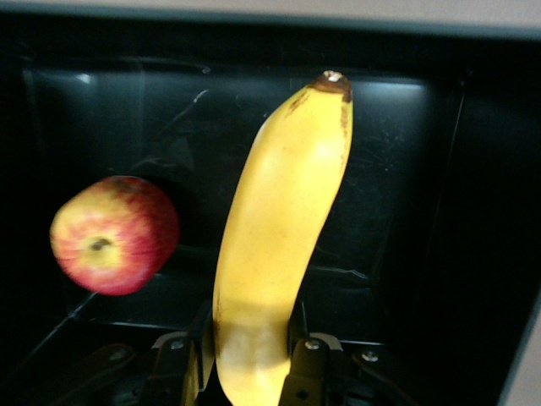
<question>How far back from the lens is the spot at x=116, y=232?
a: 0.097 meters
b: 0.188 meters
c: 0.026 meters
d: 0.050 meters</question>
<answer>b</answer>
<question>Is distance camera to the spot at x=32, y=389 smaller than 0.12 meters?
a: No
b: Yes</question>
<answer>a</answer>
<question>The spot at x=239, y=268 is how far from the camera?
a: 0.061 meters
b: 0.121 meters
c: 0.242 meters
d: 0.484 meters</question>
<answer>b</answer>
<question>Tell me the distance from the viewpoint to the spot at x=352, y=337.
a: 0.138 meters
b: 0.282 meters</question>
<answer>b</answer>
<question>The spot at x=265, y=284 is how far from the camera?
a: 0.294 meters
b: 0.122 meters
c: 0.189 meters</question>
<answer>b</answer>
<question>Is the camera more than 0.3 meters away from the spot at x=309, y=134?
a: Yes
b: No</question>
<answer>b</answer>
<question>distance camera the spot at x=377, y=73
a: 0.213 meters
b: 0.045 meters
c: 0.098 meters
d: 0.021 meters</question>
<answer>a</answer>
